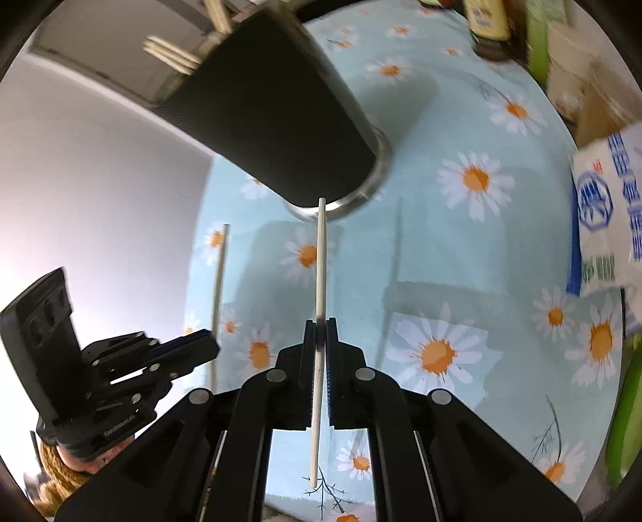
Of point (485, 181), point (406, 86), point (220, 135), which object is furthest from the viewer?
point (406, 86)

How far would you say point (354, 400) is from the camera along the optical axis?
0.234 ft

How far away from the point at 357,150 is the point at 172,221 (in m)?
1.452

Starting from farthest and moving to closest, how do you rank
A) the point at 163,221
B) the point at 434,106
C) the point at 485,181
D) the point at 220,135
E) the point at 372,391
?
the point at 163,221
the point at 434,106
the point at 485,181
the point at 220,135
the point at 372,391

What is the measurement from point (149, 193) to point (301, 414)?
1.529m

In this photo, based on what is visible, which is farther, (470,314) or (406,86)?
(406,86)

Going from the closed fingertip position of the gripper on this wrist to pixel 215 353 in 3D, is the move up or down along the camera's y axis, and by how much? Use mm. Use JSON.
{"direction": "down", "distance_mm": 28}

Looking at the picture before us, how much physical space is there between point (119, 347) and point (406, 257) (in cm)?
24.5

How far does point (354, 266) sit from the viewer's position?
0.645 ft

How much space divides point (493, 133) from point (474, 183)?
0.061 meters

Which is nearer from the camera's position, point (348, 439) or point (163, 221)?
point (348, 439)

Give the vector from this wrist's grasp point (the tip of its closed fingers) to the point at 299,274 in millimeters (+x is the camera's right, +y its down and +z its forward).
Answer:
(-18, -30, 94)

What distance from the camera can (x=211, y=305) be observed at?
28.2 cm

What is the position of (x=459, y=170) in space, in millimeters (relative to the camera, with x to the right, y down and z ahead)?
(115, -79, 166)

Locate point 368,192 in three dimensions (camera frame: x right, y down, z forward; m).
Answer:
(0.043, -0.063, 0.203)

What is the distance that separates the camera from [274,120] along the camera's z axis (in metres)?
0.123

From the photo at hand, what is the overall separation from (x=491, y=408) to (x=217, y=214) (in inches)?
14.69

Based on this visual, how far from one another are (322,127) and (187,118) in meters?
0.085

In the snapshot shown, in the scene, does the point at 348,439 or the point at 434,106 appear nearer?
the point at 348,439

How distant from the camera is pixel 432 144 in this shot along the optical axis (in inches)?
7.19

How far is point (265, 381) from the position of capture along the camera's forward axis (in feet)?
0.247

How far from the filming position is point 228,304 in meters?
0.265

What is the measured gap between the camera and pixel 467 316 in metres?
0.143

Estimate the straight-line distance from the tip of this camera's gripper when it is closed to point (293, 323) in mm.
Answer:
89

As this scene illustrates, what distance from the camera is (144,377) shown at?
0.115m

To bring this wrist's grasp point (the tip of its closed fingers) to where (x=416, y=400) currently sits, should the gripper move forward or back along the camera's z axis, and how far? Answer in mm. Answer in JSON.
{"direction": "back", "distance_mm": 58}

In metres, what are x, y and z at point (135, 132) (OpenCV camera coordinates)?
(-1.105, -0.809, 1.005)
